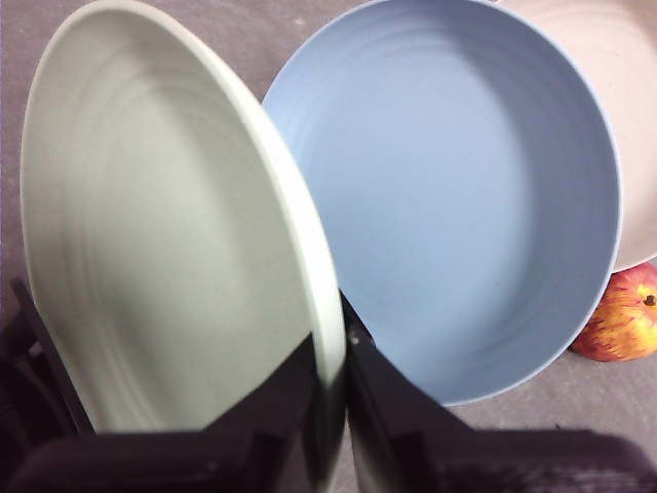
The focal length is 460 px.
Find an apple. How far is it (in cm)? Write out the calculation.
Location: (619, 333)
Opposite edges: (614, 274), (614, 361)
Apparent span = 361 - 274 = 87 px
Physical span ≈ 6.1 cm
Distance from the camera = focal length · physical span / apparent span = 460 · 6.1 / 87 = 32.3 cm
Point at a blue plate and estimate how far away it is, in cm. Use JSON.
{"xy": [448, 138], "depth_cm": 22.6}
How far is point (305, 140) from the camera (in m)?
0.265
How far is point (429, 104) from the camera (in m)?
0.229
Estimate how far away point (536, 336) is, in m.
0.198
